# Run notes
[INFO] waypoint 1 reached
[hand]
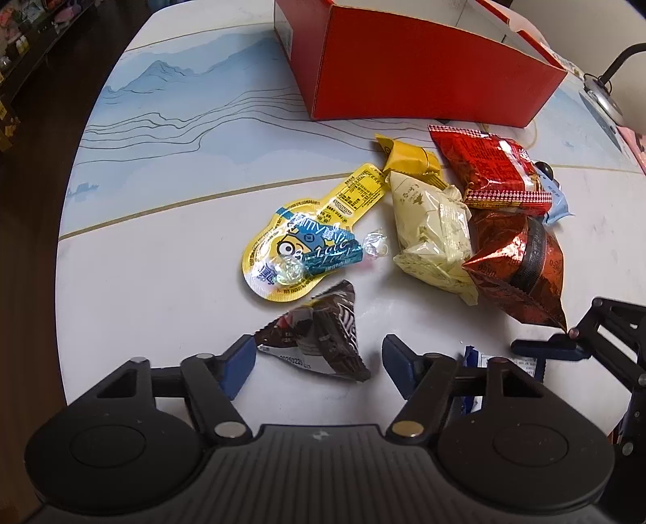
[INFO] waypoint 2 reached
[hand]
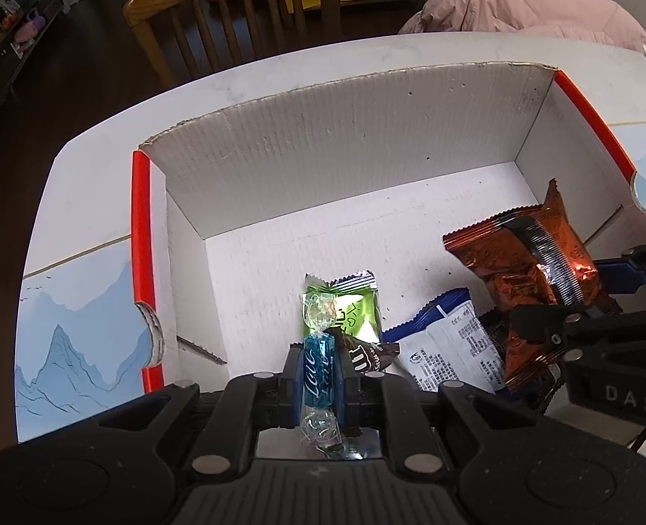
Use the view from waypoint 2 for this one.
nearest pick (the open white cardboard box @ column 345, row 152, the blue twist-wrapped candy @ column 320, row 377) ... blue twist-wrapped candy
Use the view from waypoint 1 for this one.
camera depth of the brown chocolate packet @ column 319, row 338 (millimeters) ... 134
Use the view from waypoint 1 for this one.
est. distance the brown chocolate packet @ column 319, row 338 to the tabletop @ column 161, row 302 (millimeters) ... 103
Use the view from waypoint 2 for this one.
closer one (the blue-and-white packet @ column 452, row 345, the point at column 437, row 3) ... blue-and-white packet @ column 452, row 345
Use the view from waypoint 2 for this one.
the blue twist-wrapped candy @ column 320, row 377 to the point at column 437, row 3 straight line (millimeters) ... 704
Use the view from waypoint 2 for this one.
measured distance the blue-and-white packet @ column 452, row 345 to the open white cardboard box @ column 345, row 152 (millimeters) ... 140
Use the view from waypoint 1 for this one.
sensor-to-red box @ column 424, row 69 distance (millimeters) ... 193
